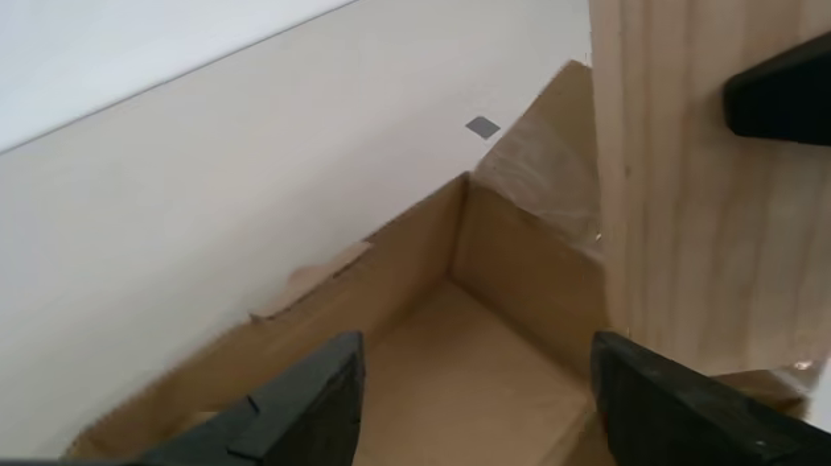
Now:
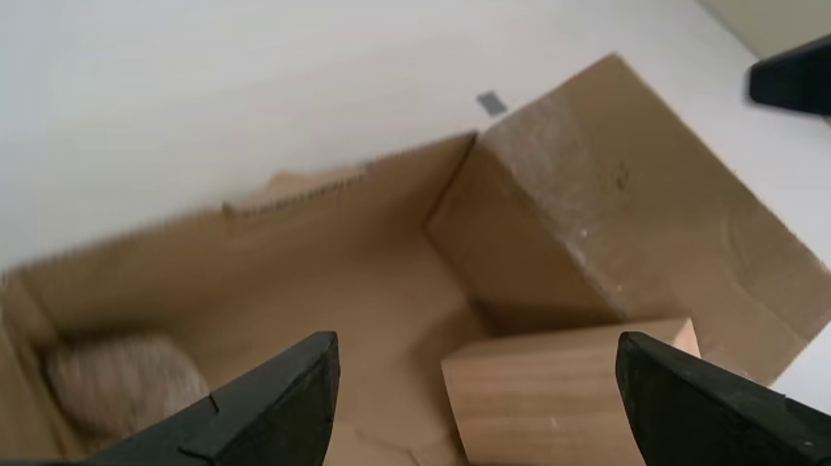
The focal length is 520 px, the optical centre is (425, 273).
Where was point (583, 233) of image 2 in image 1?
[597, 235]
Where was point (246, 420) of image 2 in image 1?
on the gripper
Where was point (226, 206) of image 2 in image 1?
[253, 316]
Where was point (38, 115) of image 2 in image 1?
[83, 279]
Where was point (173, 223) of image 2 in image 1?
[211, 347]
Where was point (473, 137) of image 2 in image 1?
[465, 178]
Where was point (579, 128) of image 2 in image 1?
[561, 139]
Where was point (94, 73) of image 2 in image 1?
[120, 226]
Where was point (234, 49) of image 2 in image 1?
[234, 164]
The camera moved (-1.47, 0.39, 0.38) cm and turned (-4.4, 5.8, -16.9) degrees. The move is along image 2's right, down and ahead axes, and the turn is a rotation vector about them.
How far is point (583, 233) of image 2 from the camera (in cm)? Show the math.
Same point in image 1: (597, 235)
Lens distortion: small
Corrected for the turn = (597, 235) rotated by (4.4, -5.8, 16.9) degrees = (551, 240)
Shift in x = 551 - 583 = -32 px
Pixels from centre = 551 - 425 = 126 px
Depth = (focal length × move right - pixels from centre × move ahead) / shift = (520 × (-1.47) - 126 × 0.38) / (-32) = (-764.4 - 47.88) / (-32) = -812.28 / (-32) = 25.4 cm
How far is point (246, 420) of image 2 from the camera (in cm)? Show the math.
Same point in image 1: it moves with the camera, so can't triangulate
Depth by eye ≈ 6.6 cm
